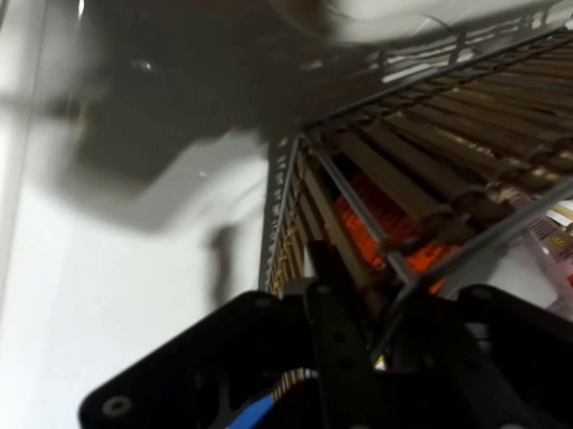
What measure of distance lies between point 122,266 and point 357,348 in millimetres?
205

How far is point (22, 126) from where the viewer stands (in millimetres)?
194

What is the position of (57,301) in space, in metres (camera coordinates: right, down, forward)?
(-0.138, 0.053, 0.254)

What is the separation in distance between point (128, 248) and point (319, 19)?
17.1cm

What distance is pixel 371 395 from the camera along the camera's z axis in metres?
0.08

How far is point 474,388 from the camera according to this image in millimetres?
82

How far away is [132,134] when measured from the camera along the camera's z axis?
221 millimetres

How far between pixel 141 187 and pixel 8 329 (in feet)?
0.40

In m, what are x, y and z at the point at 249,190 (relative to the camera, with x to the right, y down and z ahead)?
(-0.025, -0.016, 0.286)

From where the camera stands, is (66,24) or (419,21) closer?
(66,24)

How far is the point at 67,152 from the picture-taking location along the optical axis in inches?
8.24

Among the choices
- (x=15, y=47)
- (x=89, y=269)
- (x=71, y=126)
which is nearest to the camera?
(x=15, y=47)

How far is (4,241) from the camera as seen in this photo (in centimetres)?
22.1

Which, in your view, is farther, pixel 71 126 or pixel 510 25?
pixel 510 25

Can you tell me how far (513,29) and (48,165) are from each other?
1.045ft

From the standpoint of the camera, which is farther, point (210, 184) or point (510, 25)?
point (510, 25)

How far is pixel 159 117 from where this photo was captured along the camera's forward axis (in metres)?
0.22

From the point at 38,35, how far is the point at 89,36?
0.02 meters

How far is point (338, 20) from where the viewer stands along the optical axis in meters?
0.25

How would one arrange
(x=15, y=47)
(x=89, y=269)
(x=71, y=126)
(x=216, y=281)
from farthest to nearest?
(x=216, y=281) → (x=89, y=269) → (x=71, y=126) → (x=15, y=47)

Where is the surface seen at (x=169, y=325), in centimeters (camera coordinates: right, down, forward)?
(-8.6, 8.1, 31.6)

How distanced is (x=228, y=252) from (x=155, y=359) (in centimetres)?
21.4

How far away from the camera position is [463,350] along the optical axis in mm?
95
